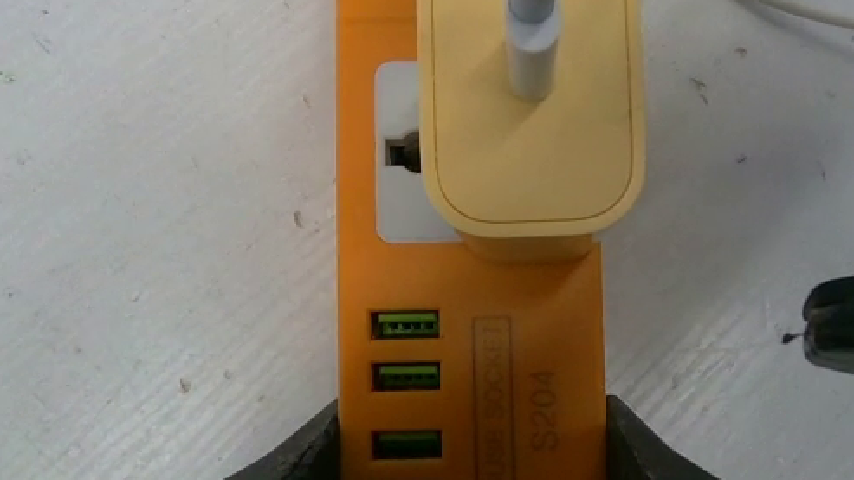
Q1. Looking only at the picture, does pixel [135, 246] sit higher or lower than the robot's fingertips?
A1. Higher

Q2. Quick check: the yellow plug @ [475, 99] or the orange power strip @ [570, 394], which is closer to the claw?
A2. The orange power strip

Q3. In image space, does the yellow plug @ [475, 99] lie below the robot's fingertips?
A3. No

